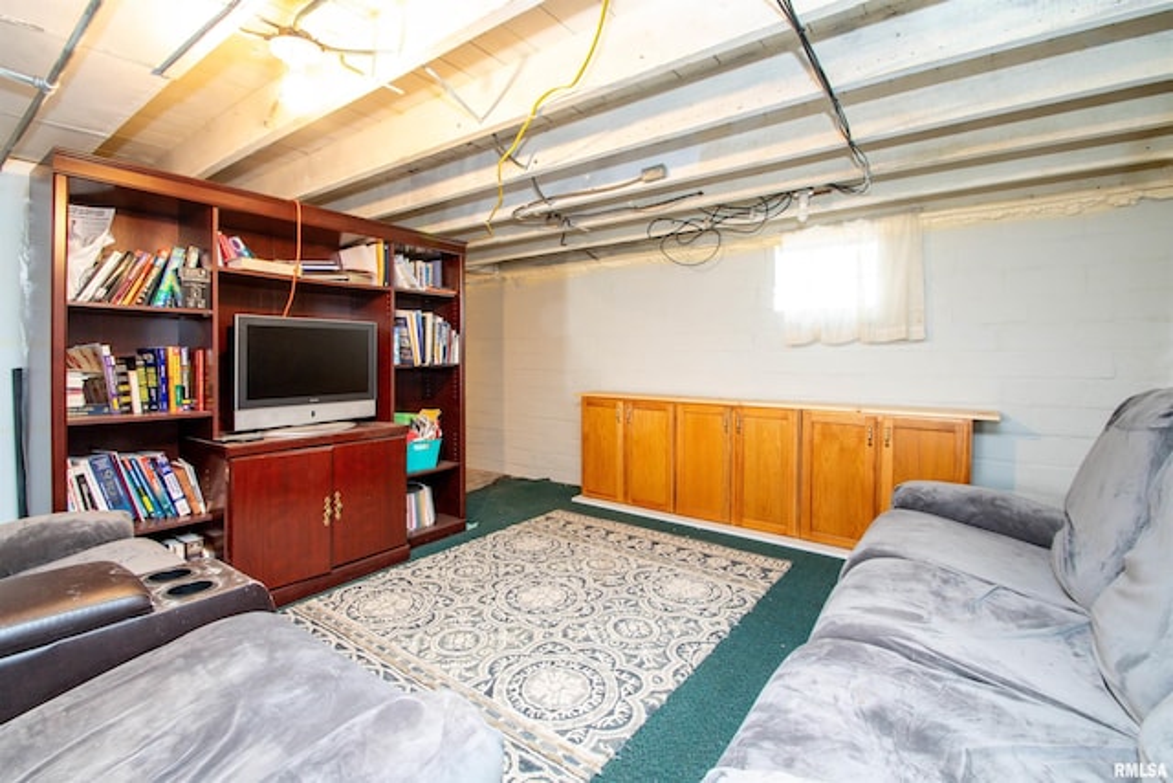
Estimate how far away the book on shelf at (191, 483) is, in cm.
246.5
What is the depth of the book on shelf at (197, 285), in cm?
240.8
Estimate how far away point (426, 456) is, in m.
3.422
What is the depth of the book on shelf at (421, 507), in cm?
342.4
